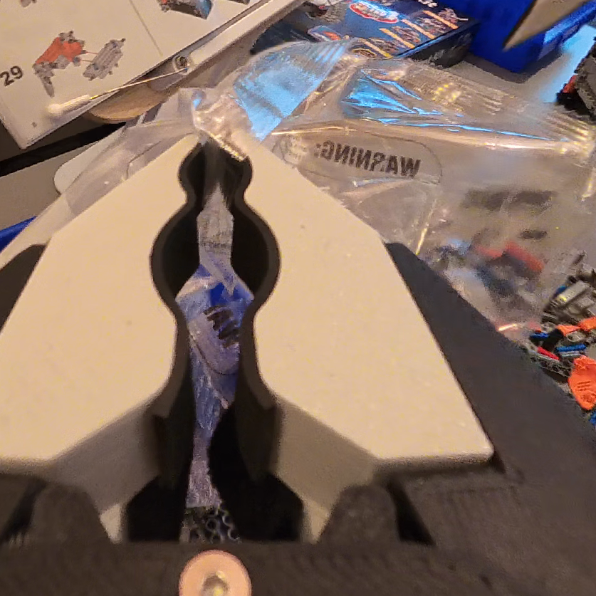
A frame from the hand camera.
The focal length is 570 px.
1. Work out how far the point at [179, 193] is from the camera's viewpoint. Answer in a sentence.
The point at [179, 193] appears at a camera distance of 4.0 inches.
2. What's the distance to the point at [337, 464] from the camera position? Answer in a sentence.
The photo places the point at [337, 464] at a depth of 2.8 inches.
3. How far does the point at [223, 458] lie from the point of view of this shot? Tell me briefly.
The point at [223, 458] sits 12.8 inches from the camera.
4. camera to the point at [560, 592] distance pls
Answer in a sentence.
The point at [560, 592] has a depth from the camera of 2.5 inches.
5. Length of the straight line joining the point at [337, 464] and the point at [223, 458]? Answer in a sentence.
The Euclidean distance from the point at [337, 464] to the point at [223, 458] measures 10.5 inches.
6. Using depth, how far is the point at [560, 592] from the point at [179, 193]? Answer in a sentence.
The point at [179, 193] lies at a distance from the point at [560, 592] of about 3.0 inches.
